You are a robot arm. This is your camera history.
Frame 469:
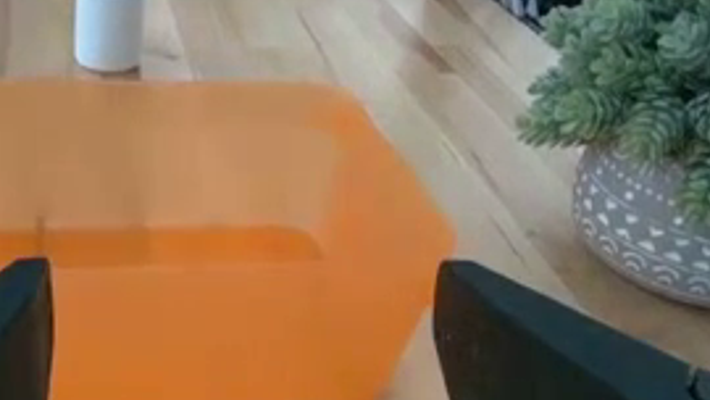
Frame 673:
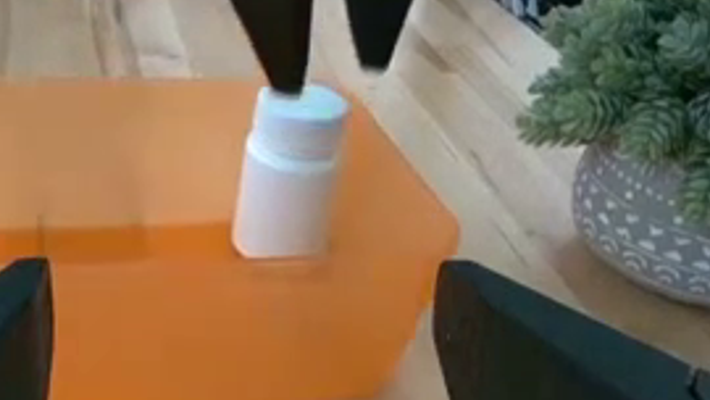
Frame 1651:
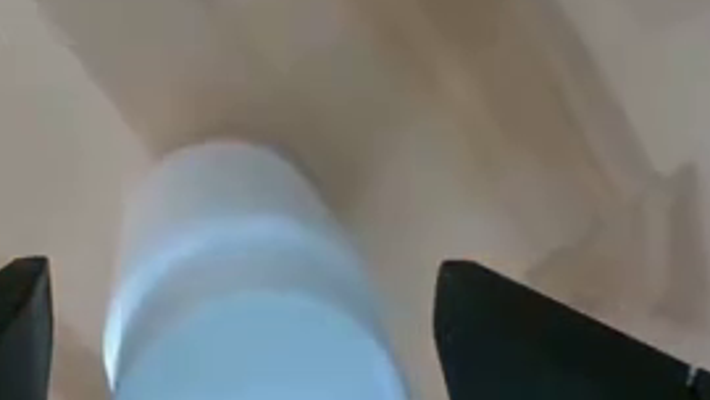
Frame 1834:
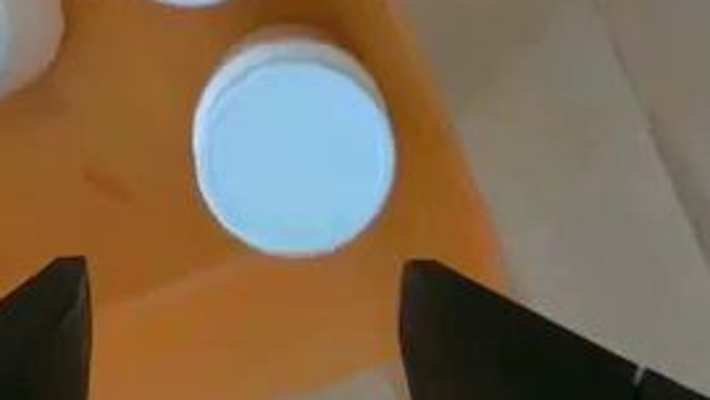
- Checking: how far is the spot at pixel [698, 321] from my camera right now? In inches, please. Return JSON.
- {"answer_in": 10}
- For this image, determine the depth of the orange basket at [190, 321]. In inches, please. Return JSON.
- {"answer_in": 9}
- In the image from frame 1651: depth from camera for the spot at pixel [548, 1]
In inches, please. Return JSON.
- {"answer_in": 7}
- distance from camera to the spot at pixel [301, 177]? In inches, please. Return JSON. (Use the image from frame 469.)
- {"answer_in": 15}
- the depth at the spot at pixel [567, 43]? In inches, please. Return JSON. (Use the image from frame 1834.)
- {"answer_in": 9}
